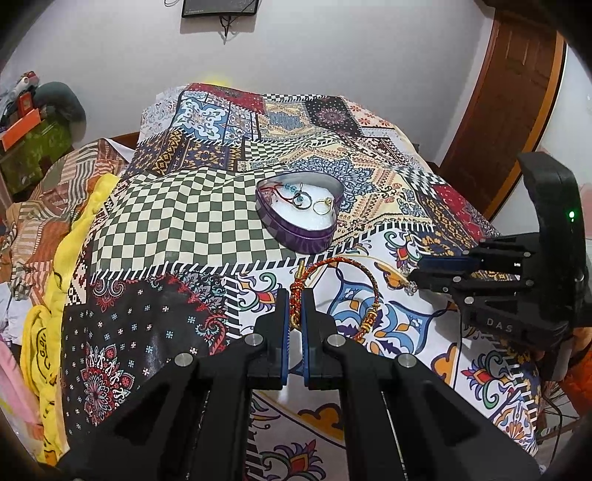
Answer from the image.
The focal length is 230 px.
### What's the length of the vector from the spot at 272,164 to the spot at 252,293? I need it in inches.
Approximately 10 inches.

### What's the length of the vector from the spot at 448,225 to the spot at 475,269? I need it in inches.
Approximately 6 inches.

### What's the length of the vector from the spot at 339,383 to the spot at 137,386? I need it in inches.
Approximately 6 inches.

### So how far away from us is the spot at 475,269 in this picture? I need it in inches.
Approximately 6 inches.

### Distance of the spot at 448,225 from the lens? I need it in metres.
Approximately 0.28 metres.

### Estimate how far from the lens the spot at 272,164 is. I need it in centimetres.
Approximately 37 centimetres.

